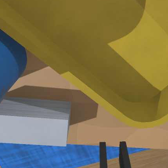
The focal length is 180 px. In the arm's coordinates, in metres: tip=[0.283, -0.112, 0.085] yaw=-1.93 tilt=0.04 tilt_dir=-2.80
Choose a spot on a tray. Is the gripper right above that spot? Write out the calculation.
Tray: pixel (119, 27)
Where the gripper would land: (105, 104)
Error right in the picture ≈ 0.016 m
Error up in the picture ≈ 0.066 m
Picture right, in the arm's axes = (cos(yaw), sin(yaw)) = (cos(-1.93), sin(-1.93)) = (-0.352, -0.936)
Picture up, in the arm's axes = (-sin(yaw), cos(yaw)) = (0.936, -0.352)
Move = error right × picture right + error up × picture up = 0.016 × (-0.352, -0.936) + 0.066 × (0.936, -0.352) = (0.056, -0.038) m
Target = tip + move = (0.283, -0.112) + (0.056, -0.038) = (0.339, -0.150) m
Length of the move = √(0.056² + (-0.038)²) = 0.068 m
Lined up (within 0.02 m)? 0.068 ≥ 0.02, so no
